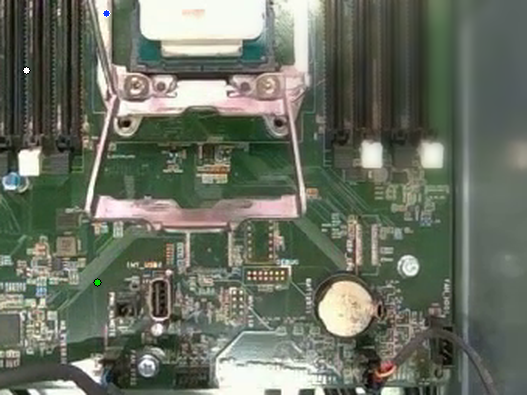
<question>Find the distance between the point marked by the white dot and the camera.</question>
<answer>8.5 inches.</answer>
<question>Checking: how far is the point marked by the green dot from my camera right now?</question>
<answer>8.7 inches.</answer>
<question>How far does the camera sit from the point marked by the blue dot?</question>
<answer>8.5 inches.</answer>
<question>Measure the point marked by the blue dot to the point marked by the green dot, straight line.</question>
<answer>3.8 inches.</answer>
